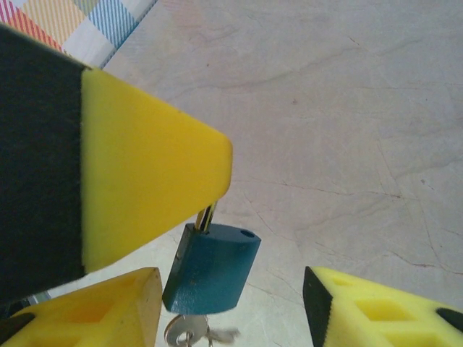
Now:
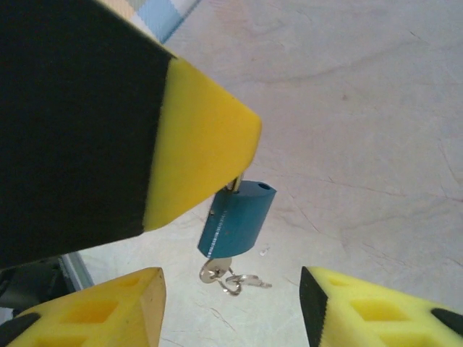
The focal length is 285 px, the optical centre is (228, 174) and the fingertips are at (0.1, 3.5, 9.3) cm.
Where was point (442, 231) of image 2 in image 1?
[382, 226]
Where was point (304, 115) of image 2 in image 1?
[258, 120]
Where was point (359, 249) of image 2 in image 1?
[312, 247]
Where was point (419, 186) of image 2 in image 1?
[362, 185]
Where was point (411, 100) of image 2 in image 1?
[353, 103]
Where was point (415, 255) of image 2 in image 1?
[360, 250]
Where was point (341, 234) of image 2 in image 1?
[296, 235]
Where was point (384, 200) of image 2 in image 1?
[332, 200]
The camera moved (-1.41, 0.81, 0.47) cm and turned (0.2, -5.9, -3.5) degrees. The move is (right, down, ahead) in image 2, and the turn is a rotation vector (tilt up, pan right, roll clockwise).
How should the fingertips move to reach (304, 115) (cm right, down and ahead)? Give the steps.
Same point in image 1: (258, 120)
Lens distortion: small
Without the rotation = (258, 120) rotated by (-0.2, 5.9, 3.5) degrees = (291, 123)
Disparity in x = 291 - 304 = -13 px
Pixels from centre = 291 - 228 = 63 px
Depth = (focal length × move right - pixels from centre × move ahead) / disparity = (285 × (-1.41) - 63 × 0.47) / (-13) = (-401.85 - 29.61) / (-13) = -431.46 / (-13) = 33.2 cm
Right of the camera = (x - centre x) × depth / focal length = (304 - 228) × 33.2 / 285 = 8.9 cm
Down from the camera = (y - centre y) × depth / focal length = (115 - 174) × 33.2 / 285 = -6.9 cm
From the fingertips = (right, down, depth) - fingertips = (8.9, -6.9, 33.2) - (0.1, 3.5, 9.3) = (8.8, -10.4, 23.9) cm
Would the fingertips close on that exact spot? no
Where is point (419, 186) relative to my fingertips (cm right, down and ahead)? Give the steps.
Same point in image 1: (362, 185)
Lens distortion: small, but the shift is too small to rely on once the turn is undone
Estimated depth ≈ 22.6 cm
Right of the camera ≈ 15.4 cm
Down from the camera ≈ 1.0 cm
From the fingertips = (right, down, depth) - fingertips = (15.4, 1.0, 22.6) - (0.1, 3.5, 9.3) = (15.3, -2.5, 13.3) cm
Would the fingertips close on that exact spot? no
